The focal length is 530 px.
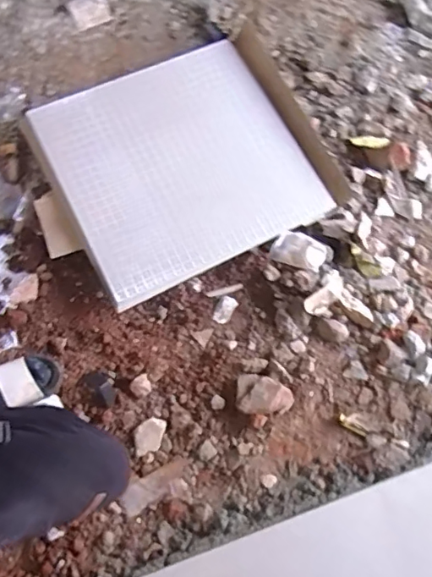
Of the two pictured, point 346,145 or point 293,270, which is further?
point 346,145

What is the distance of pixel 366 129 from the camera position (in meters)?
1.465

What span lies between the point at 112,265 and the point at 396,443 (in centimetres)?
78.2

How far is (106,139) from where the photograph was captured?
4.524 feet

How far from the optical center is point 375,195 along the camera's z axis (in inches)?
56.02

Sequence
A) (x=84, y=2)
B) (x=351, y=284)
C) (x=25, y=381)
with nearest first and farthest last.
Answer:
1. (x=25, y=381)
2. (x=351, y=284)
3. (x=84, y=2)

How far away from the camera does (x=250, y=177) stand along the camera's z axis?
53.81 inches

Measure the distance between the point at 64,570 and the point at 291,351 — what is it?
699 millimetres

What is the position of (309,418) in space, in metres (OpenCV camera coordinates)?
(0.224, 0.310, 1.244)

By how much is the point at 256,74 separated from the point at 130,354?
2.781 ft

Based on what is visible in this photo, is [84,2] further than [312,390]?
Yes

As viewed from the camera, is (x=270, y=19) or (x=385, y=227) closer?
(x=385, y=227)

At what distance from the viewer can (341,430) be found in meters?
1.235

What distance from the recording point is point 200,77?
1473mm

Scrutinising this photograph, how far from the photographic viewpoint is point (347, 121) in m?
1.477

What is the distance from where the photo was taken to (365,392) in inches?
49.48

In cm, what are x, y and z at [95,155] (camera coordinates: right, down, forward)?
(-30.9, -34.0, 136.0)

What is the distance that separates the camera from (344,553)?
44.56 inches

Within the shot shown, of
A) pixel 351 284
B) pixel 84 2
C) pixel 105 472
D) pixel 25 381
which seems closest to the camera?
pixel 105 472

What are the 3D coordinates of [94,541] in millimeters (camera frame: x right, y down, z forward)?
(-266, 554, 1129)

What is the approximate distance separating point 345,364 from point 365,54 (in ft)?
3.043

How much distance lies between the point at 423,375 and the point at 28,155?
3.757ft

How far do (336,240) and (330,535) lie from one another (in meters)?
0.707
